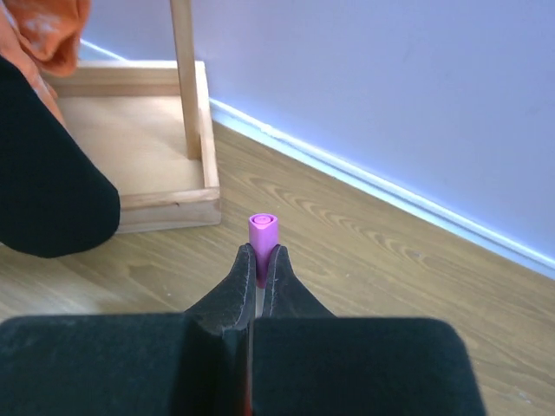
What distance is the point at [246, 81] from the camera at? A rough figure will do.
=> Roughly 47 cm from the viewpoint.
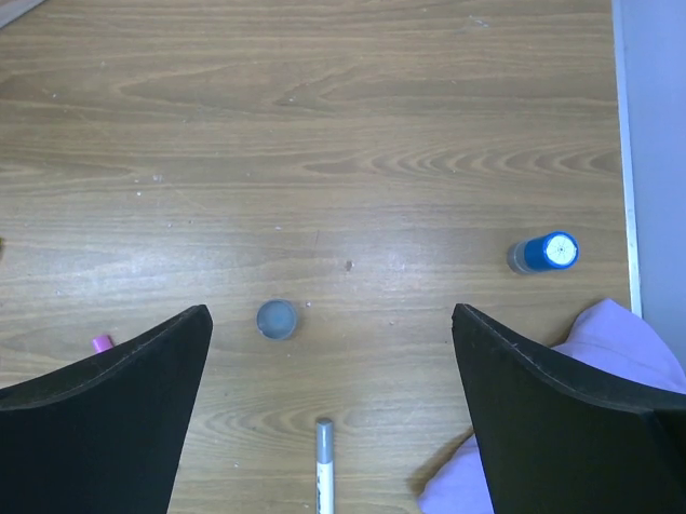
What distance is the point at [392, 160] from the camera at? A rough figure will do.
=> Roughly 37 cm from the viewpoint.
